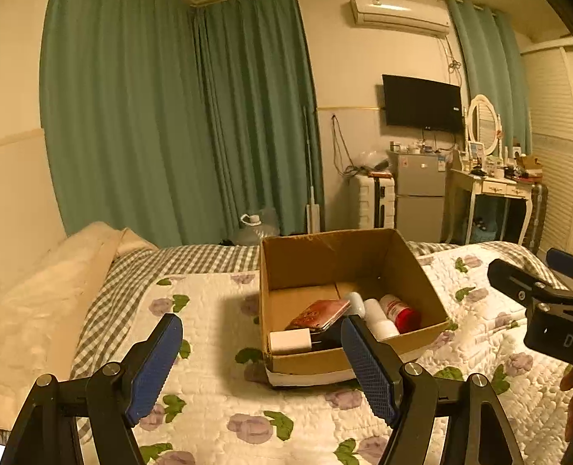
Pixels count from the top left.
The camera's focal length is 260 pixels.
* **the open cardboard box located at column 415, row 265 camera distance (inches):** 12.7
